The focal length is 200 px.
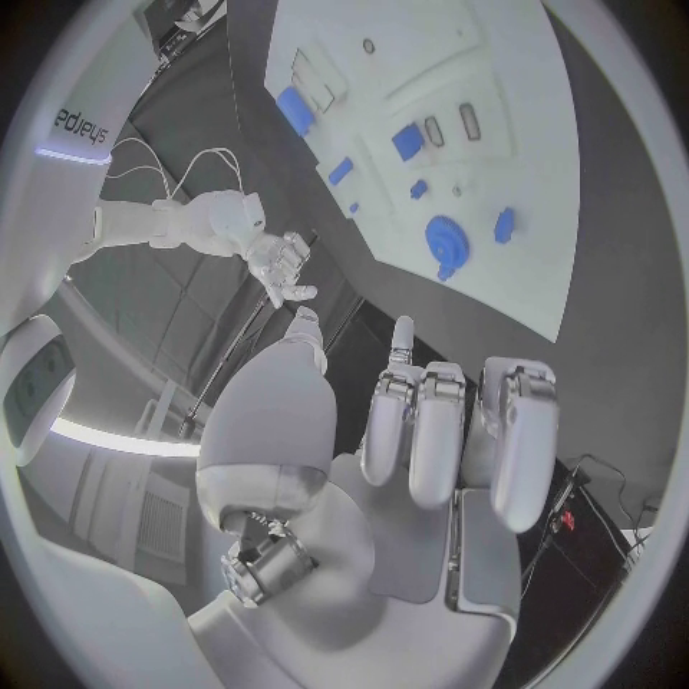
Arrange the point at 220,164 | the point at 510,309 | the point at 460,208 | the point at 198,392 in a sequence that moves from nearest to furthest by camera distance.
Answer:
the point at 460,208
the point at 510,309
the point at 220,164
the point at 198,392

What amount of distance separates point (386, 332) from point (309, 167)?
0.753 metres

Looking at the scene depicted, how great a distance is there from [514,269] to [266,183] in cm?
109.9

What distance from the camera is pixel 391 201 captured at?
0.238m

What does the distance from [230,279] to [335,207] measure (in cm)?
84.5

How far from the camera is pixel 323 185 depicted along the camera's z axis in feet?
1.276

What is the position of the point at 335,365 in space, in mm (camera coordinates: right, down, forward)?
(-68, 96, 1192)

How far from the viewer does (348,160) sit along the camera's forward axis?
0.213 metres

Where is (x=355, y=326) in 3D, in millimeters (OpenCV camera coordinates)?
(54, -94, 1181)

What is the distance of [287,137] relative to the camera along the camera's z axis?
319 millimetres

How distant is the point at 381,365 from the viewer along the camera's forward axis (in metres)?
0.962

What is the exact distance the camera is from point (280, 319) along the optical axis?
117.1 cm

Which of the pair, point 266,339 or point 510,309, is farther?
point 266,339

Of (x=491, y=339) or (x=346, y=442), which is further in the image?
(x=346, y=442)

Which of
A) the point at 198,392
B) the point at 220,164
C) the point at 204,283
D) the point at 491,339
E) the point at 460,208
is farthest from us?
the point at 198,392

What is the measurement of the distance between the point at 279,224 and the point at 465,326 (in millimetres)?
1004

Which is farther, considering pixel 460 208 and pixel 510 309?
pixel 510 309

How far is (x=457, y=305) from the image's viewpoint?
0.292 m

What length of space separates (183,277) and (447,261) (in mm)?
1251

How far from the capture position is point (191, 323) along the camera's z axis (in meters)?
0.966

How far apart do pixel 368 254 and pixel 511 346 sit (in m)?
0.369

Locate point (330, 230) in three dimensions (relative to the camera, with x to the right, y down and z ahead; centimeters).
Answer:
(-4.8, -28.8, 56.8)

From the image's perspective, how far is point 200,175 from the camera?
72.1 cm
